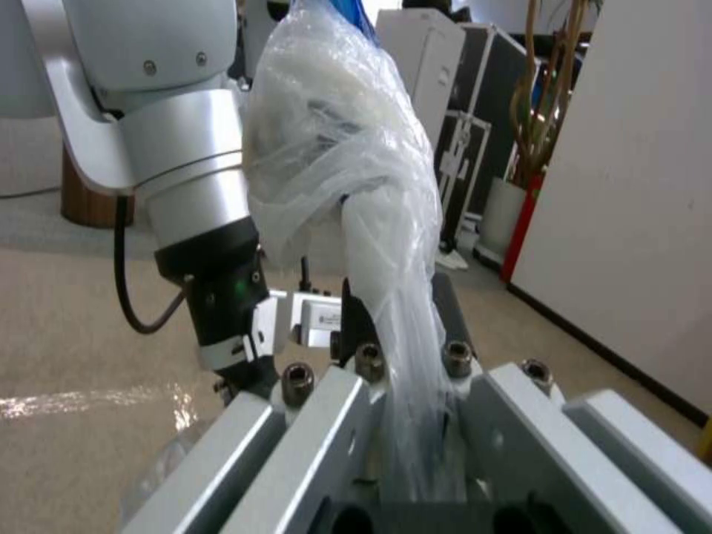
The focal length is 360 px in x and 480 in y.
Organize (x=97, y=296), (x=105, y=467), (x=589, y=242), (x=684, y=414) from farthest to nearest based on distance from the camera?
(x=589, y=242), (x=684, y=414), (x=97, y=296), (x=105, y=467)

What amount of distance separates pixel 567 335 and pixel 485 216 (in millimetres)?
920

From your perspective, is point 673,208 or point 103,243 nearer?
point 103,243

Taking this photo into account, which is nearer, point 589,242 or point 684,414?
point 684,414

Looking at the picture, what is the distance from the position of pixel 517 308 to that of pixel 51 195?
2.197m

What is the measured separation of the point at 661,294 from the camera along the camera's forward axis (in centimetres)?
167.2

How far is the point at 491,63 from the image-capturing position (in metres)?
2.528

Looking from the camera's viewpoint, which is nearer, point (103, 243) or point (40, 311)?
point (40, 311)

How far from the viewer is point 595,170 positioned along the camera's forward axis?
1.911 metres

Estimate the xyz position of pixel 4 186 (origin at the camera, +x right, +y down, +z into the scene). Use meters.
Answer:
(-1.232, -0.205, 1.253)

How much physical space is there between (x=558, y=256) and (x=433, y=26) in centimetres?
118.5

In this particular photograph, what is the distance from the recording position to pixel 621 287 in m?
1.794

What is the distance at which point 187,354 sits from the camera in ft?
2.868

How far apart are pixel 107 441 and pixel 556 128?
99.93 inches

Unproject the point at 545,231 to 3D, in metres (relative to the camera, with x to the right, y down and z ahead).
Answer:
(1.099, -0.146, 2.099)

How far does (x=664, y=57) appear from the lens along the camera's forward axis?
1686 mm

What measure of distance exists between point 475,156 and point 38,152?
2.404m

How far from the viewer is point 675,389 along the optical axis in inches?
63.64

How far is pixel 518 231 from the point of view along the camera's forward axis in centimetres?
232.3

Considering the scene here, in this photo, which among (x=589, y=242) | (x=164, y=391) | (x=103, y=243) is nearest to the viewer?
(x=164, y=391)

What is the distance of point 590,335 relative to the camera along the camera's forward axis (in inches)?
74.25

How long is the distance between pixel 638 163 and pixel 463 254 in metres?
1.130

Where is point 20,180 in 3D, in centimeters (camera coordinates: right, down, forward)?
(-123.7, -23.2, 131.7)
